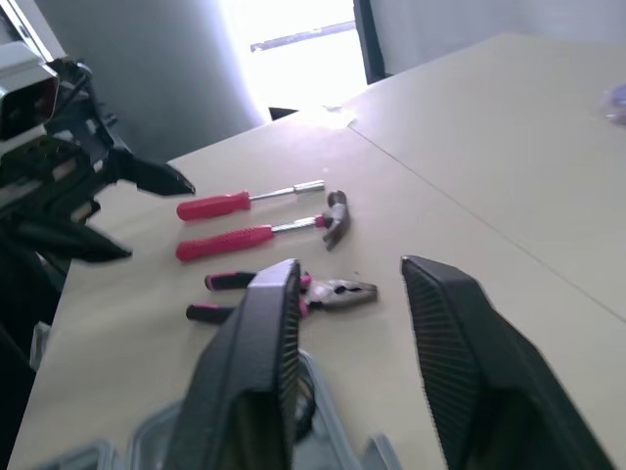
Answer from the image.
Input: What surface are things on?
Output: They are on a pale, cream-coloured table.
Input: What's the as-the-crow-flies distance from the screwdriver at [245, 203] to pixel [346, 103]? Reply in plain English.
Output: Roughly 31.2 cm in a straight line.
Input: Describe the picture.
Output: Several hand tools, including a hammer and pliers, lie on a pale table beside a grey tray, with dark gripper fingers in front and another robot gripper at the left.
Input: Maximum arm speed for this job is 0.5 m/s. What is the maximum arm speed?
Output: 0.5 m/s
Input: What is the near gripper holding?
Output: Nothing, its jaws are empty
